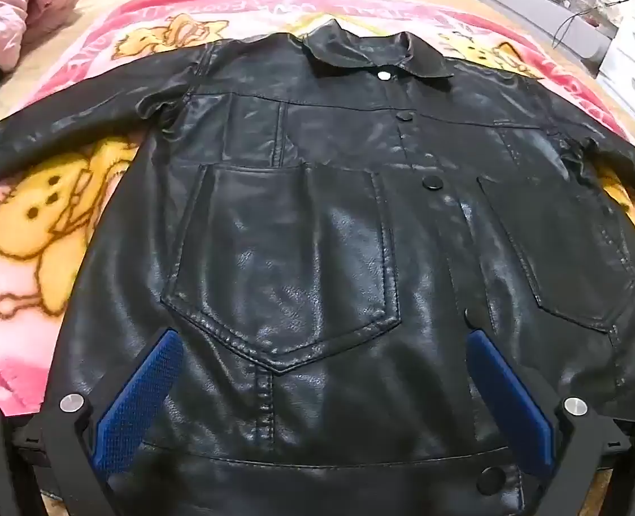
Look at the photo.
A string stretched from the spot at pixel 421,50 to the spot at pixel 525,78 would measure 6in.
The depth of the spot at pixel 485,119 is 14in.
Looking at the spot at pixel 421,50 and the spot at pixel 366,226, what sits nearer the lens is the spot at pixel 366,226.
